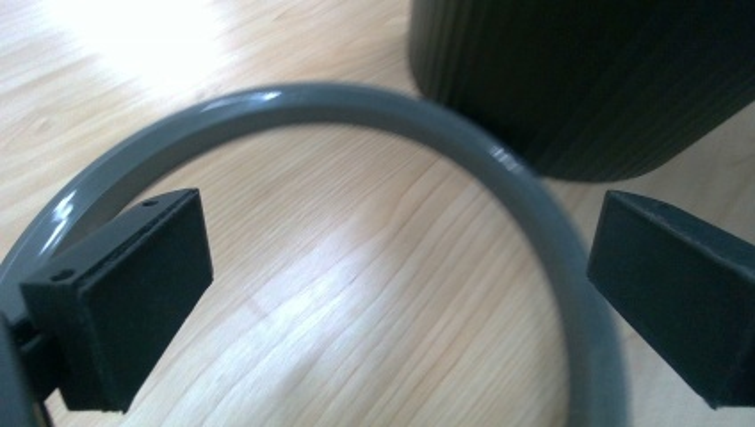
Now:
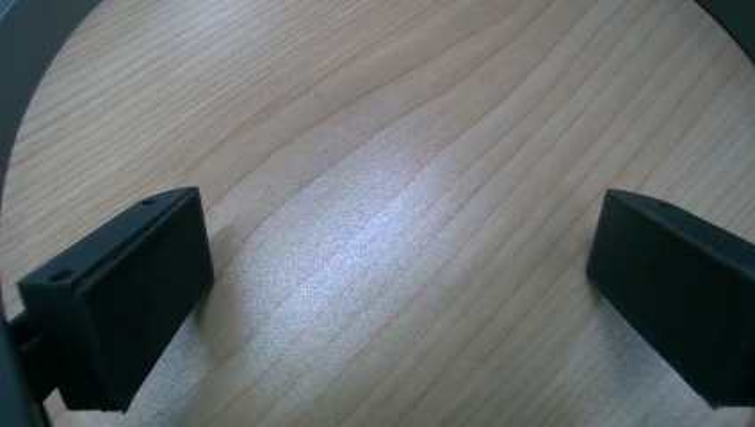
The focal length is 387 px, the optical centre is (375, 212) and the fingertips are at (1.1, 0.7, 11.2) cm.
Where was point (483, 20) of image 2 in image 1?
[363, 236]
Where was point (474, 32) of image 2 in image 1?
[355, 248]
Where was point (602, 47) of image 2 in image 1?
[443, 250]
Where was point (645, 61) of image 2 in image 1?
[470, 259]
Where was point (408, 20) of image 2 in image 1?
[314, 238]
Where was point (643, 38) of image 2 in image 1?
[470, 240]
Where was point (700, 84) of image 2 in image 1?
[503, 275]
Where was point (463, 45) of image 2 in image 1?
[349, 258]
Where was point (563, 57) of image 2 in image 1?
[417, 260]
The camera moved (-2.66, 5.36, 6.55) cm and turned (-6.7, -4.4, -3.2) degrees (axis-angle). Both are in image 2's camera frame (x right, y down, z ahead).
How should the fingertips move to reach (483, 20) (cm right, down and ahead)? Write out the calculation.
Same point in image 1: (363, 236)
Lens distortion: small
Corrected for the turn = (363, 236) rotated by (6.7, 4.4, 3.2) degrees = (393, 191)
Shift in y = 191 - 20 = 171 px
Pixels from centre = 191 - 212 = -21 px
Depth = (focal length × move down - pixels from centre × move ahead) / shift = (387 × 5.36 - (-21) × 6.55) / 171 = (2074.32 - (-137.55)) / 171 = 2211.87 / 171 = 12.9 cm
Right of the camera = (x - centre x) × depth / focal length = (483 - 375) × 12.9 / 387 = 3.6 cm
Down from the camera = (y - centre y) × depth / focal length = (20 - 212) × 12.9 / 387 = -6.4 cm
From the fingertips = (right, down, depth) - fingertips = (3.6, -6.4, 12.9) - (1.1, 0.7, 11.2) = (2.5, -7.1, 1.7) cm
Between the fingers? no
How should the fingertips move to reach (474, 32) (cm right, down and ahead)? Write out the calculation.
Same point in image 1: (355, 248)
Lens distortion: small
Corrected for the turn = (355, 248) rotated by (6.7, 4.4, 3.2) degrees = (384, 202)
Shift in y = 202 - 32 = 170 px
Pixels from centre = 202 - 212 = -10 px
Depth = (focal length × move down - pixels from centre × move ahead) / shift = (387 × 5.36 - (-10) × 6.55) / 170 = (2074.32 - (-65.5)) / 170 = 2139.82 / 170 = 12.6 cm
Right of the camera = (x - centre x) × depth / focal length = (474 - 375) × 12.6 / 387 = 3.2 cm
Down from the camera = (y - centre y) × depth / focal length = (32 - 212) × 12.6 / 387 = -5.9 cm
From the fingertips = (right, down, depth) - fingertips = (3.2, -5.9, 12.6) - (1.1, 0.7, 11.2) = (2.1, -6.6, 1.4) cm
Between the fingers? no
